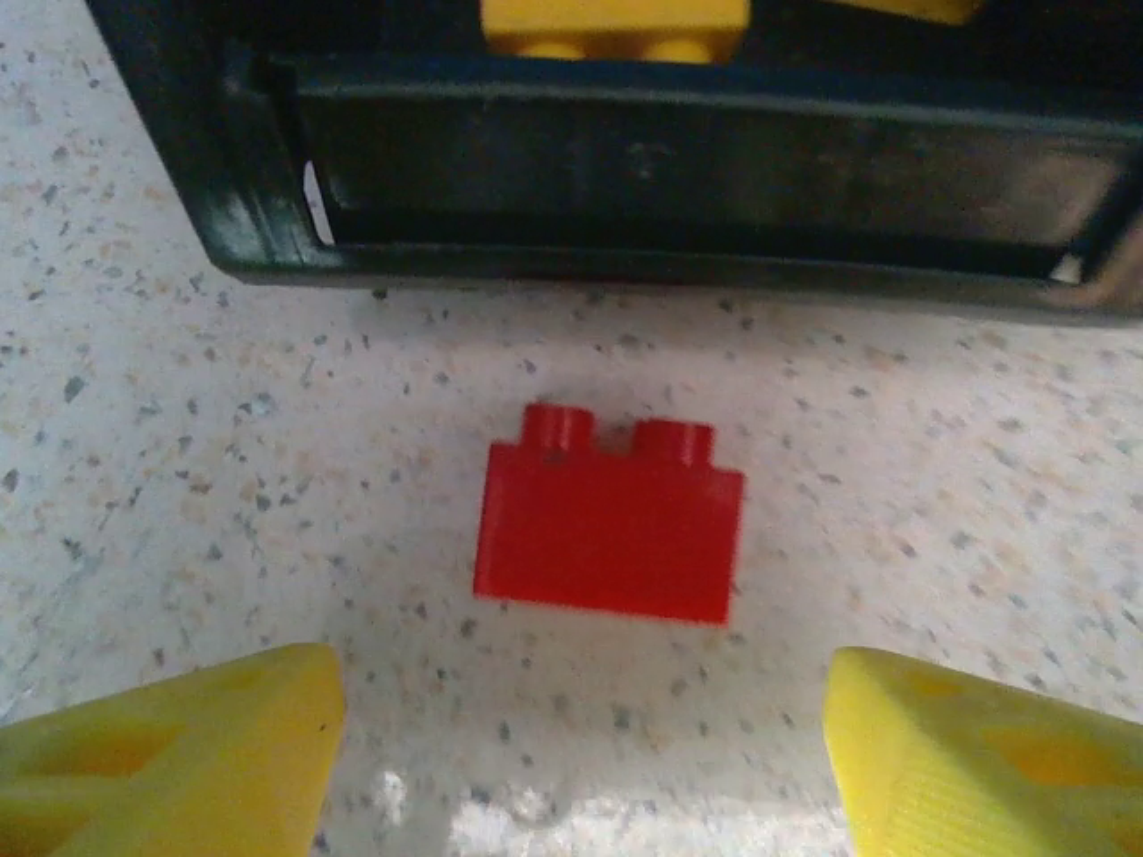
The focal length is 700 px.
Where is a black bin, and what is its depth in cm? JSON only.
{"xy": [679, 170], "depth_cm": 7.6}
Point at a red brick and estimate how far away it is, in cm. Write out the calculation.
Pixel: (608, 532)
Edge pixels: (485, 496), (740, 529)
Apparent span = √((740 - 485)² + (529 - 496)²) = 257 px
Real span ≈ 3.1 cm
Depth = focal length × real span / apparent span = 700 × 3.1 / 257 = 8.4 cm
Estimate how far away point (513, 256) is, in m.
0.084
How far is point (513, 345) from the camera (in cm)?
11.5
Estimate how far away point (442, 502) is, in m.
0.115
